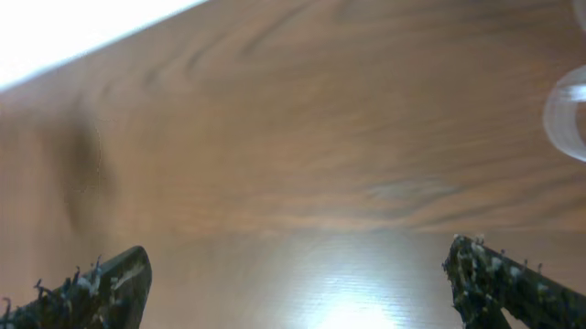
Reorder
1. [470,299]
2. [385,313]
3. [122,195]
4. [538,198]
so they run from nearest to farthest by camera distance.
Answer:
[470,299]
[538,198]
[385,313]
[122,195]

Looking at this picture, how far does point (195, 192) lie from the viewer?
0.435m

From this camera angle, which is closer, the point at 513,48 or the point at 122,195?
the point at 513,48

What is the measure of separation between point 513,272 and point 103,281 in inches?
3.91

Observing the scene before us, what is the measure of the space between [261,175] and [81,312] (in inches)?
12.73

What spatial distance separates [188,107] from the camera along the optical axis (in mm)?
445

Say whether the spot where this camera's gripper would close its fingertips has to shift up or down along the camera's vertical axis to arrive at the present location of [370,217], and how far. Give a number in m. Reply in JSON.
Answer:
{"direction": "down", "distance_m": 0.025}

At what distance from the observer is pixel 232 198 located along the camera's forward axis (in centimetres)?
40.7

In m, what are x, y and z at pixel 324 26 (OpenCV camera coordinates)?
(0.041, -0.165, 0.357)

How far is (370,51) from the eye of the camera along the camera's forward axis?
0.334 metres

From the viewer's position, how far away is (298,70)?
1.214ft

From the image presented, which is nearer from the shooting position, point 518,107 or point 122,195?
point 518,107

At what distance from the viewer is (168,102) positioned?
462mm

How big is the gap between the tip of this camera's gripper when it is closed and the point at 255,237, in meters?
0.305

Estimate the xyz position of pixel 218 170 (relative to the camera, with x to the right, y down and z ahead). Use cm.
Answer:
(-10.1, 1.0, 41.8)

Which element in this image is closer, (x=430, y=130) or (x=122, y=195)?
(x=430, y=130)

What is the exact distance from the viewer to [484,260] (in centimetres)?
7.8

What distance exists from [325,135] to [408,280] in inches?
7.15

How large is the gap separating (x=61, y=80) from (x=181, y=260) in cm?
44.9

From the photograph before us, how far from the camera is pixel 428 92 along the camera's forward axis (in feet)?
1.010

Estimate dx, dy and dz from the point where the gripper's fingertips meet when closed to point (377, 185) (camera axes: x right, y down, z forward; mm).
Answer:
(96, -11, 232)

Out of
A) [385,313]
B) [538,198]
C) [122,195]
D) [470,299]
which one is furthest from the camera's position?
[122,195]

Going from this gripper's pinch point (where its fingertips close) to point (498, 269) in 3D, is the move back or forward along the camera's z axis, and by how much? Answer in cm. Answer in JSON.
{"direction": "back", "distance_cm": 2.2}

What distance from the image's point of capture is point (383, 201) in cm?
32.4

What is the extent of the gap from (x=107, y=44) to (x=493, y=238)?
64.3cm

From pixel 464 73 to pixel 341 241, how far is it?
0.220 meters

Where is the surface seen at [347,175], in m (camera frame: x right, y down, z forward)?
(0.066, 0.015, 0.341)
